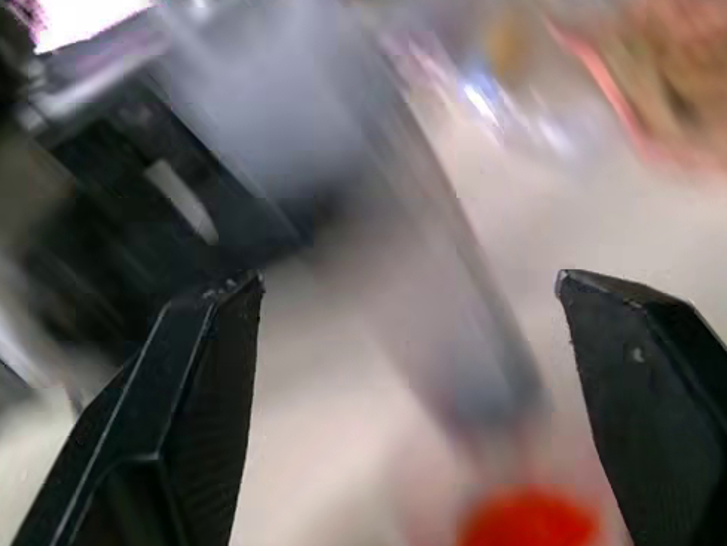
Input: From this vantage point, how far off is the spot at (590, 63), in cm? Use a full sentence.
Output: The distance from the camera to the spot at (590, 63) is 44.3 cm.
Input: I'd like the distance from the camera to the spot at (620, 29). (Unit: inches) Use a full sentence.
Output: The spot at (620, 29) sits 17.9 in from the camera.
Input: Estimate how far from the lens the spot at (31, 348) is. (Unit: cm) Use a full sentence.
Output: From the viewpoint of this photo, the spot at (31, 348) is 12.2 cm away.
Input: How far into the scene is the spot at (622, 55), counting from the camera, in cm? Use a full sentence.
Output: The distance between the lens and the spot at (622, 55) is 43.8 cm.
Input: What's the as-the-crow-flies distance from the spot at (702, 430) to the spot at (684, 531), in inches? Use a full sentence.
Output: Going straight from the spot at (702, 430) to the spot at (684, 531) covers 0.5 in.
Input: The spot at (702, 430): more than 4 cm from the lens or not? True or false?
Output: true
